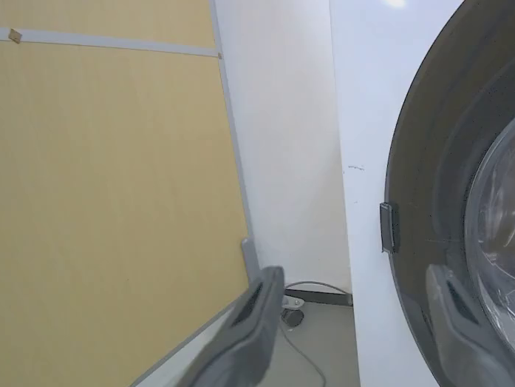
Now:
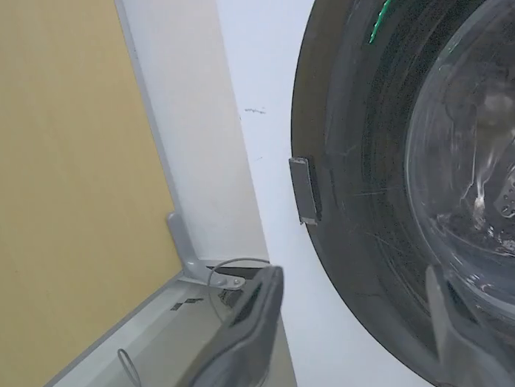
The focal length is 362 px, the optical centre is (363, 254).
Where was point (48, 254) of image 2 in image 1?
[150, 269]
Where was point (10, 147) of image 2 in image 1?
[133, 179]
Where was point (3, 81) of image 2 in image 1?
[133, 126]
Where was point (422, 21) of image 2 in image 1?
[490, 107]
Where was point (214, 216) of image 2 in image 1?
[281, 243]
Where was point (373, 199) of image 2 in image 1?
[443, 237]
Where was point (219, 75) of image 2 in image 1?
[297, 124]
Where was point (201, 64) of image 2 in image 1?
[283, 114]
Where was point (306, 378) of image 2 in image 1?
out of view
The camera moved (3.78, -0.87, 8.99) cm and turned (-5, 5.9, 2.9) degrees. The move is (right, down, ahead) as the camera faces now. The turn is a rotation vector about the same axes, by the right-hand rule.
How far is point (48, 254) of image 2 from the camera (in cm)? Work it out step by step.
Same point in image 1: (150, 269)
Lens distortion: too large to triangulate
Estimated depth ≈ 68.0 cm
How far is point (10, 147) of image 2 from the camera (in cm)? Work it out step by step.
Same point in image 1: (133, 179)
Lens distortion: too large to triangulate
Estimated depth ≈ 59.6 cm
